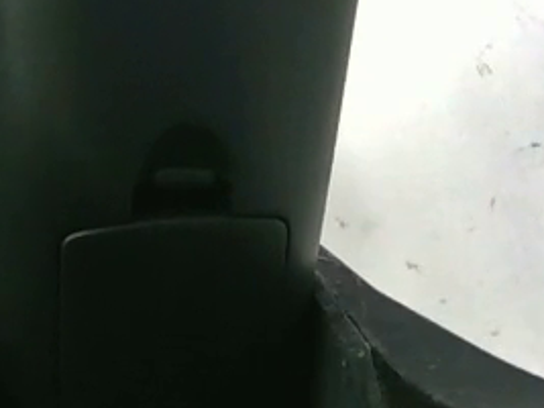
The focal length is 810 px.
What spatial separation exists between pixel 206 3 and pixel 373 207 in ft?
1.152

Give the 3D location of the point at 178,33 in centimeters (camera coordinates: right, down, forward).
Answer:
(-1.0, -1.9, 8.7)

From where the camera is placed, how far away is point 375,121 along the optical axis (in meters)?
0.451

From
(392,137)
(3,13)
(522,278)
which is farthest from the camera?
(392,137)

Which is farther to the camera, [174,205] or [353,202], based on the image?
[353,202]

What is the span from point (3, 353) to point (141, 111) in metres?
0.039

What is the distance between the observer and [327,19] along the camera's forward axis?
9.5 cm

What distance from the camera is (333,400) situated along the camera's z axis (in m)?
0.106

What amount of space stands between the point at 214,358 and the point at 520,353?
0.274 m

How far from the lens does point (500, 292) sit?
0.370 meters

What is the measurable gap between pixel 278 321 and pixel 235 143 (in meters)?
0.027

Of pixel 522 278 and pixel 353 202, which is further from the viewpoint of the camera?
pixel 353 202

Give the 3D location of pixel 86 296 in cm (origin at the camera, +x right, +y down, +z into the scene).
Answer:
(-2.3, 1.1, 9.7)

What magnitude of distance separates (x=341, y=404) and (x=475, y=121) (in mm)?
326

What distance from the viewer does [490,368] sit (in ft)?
0.291

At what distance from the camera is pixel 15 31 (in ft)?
0.280

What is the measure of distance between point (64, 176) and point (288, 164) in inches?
1.09

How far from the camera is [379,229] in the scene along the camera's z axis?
425mm

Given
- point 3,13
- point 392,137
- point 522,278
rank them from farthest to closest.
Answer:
point 392,137 > point 522,278 > point 3,13

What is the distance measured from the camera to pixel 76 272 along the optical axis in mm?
96

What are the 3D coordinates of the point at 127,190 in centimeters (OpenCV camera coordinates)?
(-1.7, -0.2, 9.4)

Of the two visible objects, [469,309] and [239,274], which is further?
[469,309]

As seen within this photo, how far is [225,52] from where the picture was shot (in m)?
0.090
